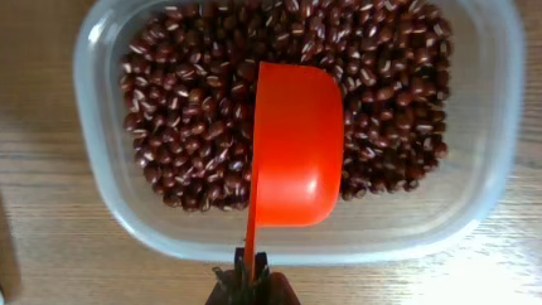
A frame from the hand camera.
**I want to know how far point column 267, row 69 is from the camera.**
roughly 136mm

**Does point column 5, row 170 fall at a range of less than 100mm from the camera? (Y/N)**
N

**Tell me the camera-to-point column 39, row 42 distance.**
roughly 225mm

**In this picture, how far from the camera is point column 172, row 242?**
roughly 174mm

